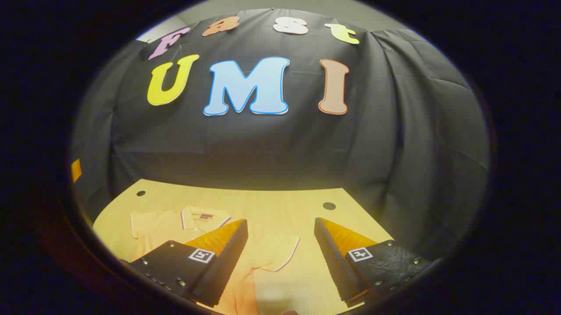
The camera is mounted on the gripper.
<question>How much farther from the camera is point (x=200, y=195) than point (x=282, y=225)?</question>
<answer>104 millimeters</answer>
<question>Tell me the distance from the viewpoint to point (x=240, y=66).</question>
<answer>457 millimeters</answer>
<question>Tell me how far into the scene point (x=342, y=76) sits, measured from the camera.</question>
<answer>480 millimeters</answer>
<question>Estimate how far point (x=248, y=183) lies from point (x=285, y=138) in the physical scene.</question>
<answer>273 millimeters</answer>
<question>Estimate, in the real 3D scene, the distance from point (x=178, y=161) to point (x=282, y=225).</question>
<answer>563 millimeters</answer>
